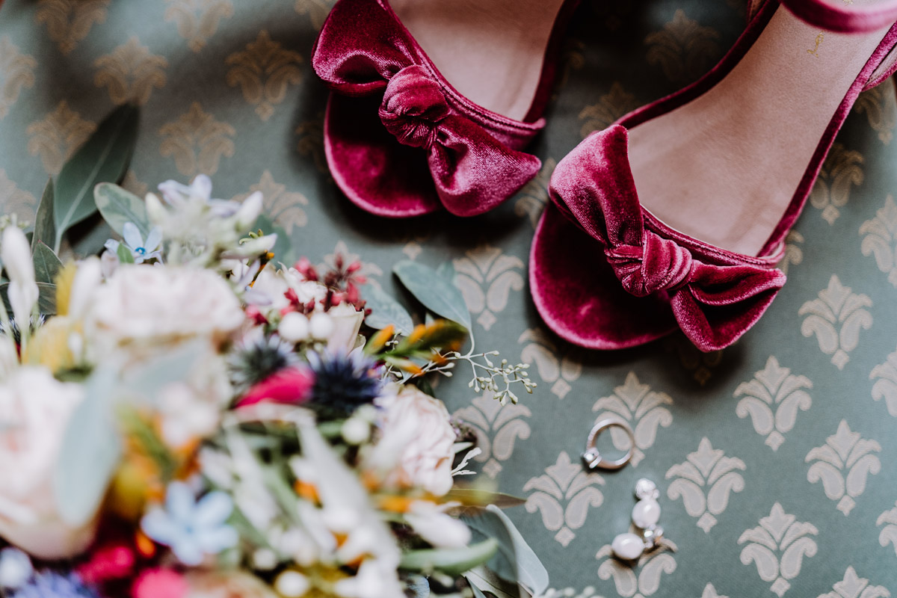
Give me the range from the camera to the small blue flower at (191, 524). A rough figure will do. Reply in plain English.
The distance between the lens and the small blue flower at (191, 524) is 20 cm.

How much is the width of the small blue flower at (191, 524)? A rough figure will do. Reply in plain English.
The small blue flower at (191, 524) is roughly 3 cm across.

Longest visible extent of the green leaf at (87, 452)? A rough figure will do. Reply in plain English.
Along its longest axis, the green leaf at (87, 452) measures 5 cm.

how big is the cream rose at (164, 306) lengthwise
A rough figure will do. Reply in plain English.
The estimated length of the cream rose at (164, 306) is 5 cm.

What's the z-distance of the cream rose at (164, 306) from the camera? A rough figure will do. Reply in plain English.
The cream rose at (164, 306) has a depth from the camera of 22 cm.

